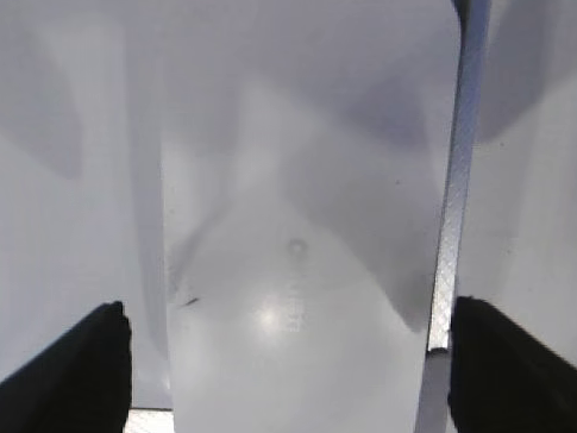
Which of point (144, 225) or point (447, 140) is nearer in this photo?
point (447, 140)

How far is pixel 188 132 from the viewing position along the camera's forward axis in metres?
0.121

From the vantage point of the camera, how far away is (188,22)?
0.380 ft

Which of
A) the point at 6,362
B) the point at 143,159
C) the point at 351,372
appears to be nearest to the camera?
the point at 351,372

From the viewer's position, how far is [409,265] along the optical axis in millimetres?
125

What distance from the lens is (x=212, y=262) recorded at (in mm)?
129

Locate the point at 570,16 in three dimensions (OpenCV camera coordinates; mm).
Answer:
(72, -51, 149)

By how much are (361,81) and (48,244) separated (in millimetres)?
109

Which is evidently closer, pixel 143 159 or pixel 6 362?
pixel 143 159

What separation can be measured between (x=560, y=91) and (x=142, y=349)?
0.141 m

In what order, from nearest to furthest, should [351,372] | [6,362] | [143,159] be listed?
[351,372], [143,159], [6,362]

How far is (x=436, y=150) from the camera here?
0.386ft

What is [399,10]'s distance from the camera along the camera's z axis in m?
0.111

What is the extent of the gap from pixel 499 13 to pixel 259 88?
73 mm

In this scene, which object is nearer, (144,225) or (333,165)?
(333,165)

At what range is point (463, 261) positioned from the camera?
6.79 inches

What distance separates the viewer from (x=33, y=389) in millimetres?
85

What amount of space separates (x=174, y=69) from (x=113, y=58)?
1.73 inches

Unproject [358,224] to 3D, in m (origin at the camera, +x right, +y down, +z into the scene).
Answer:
(0.015, 0.002, 0.123)

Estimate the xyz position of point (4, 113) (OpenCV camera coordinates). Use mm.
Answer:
(-78, -28, 162)

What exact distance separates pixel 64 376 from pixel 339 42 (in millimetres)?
77

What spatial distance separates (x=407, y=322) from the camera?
0.131 m

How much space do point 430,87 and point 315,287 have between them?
4.8 cm
